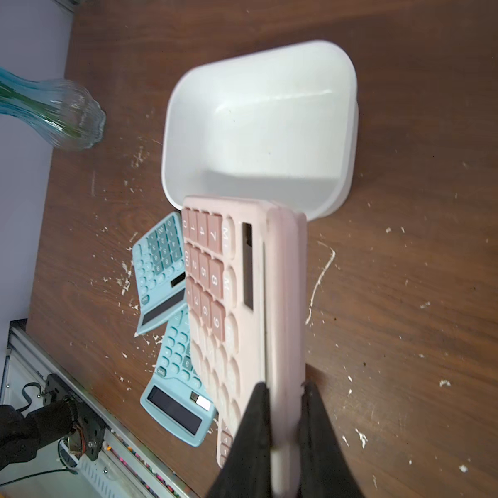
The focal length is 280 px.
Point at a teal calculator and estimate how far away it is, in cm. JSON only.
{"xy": [159, 263], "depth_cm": 42.0}
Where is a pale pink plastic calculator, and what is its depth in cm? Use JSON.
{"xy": [244, 237], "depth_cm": 9.6}
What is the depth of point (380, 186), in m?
0.30
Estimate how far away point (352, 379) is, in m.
0.31
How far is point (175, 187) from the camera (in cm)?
36.0
